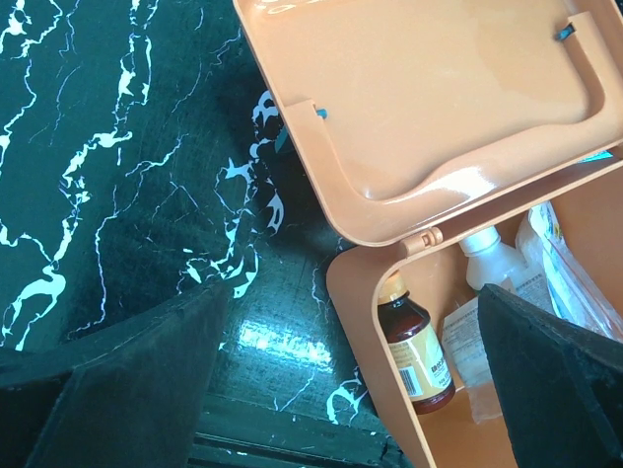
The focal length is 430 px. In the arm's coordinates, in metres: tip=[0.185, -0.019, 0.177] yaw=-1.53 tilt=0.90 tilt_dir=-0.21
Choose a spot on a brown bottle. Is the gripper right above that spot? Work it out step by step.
Brown bottle: at (419, 346)
Going straight down, the gripper lands at: (284, 261)
Gap right in the image ~ 0.085 m
Gap up in the image ~ -0.056 m
Image right, in the arm's axes = (cos(yaw), sin(yaw)) = (cos(-1.53), sin(-1.53)) = (0.041, -0.999)
Image up, in the arm's axes = (-sin(yaw), cos(yaw)) = (0.999, 0.041)
Move = gap right * image right + gap up * image up = 0.085 * (0.041, -0.999) + (-0.056) * (0.999, 0.041) = (-0.052, -0.087) m
New position = tip + move = (0.185, -0.019) + (-0.052, -0.087) = (0.133, -0.106) m
Distance to move = sqrt((-0.052)**2 + (-0.087)**2) = 0.101 m
Lined up (within 0.02 m)? 0.101 >= 0.02, so no
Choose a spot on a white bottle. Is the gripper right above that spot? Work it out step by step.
White bottle: at (493, 261)
Going straight down, the gripper lands at: (284, 261)
Gap right in the image ~ 0.145 m
Gap up in the image ~ 0.001 m
Image right, in the arm's axes = (cos(yaw), sin(yaw)) = (cos(-1.53), sin(-1.53)) = (0.041, -0.999)
Image up, in the arm's axes = (-sin(yaw), cos(yaw)) = (0.999, 0.041)
Move = gap right * image right + gap up * image up = 0.145 * (0.041, -0.999) + 0.001 * (0.999, 0.041) = (0.007, -0.145) m
New position = tip + move = (0.185, -0.019) + (0.007, -0.145) = (0.192, -0.164) m
Distance to move = sqrt(0.007**2 + (-0.145)**2) = 0.145 m
Lined up (within 0.02 m)? 0.145 >= 0.02, so no
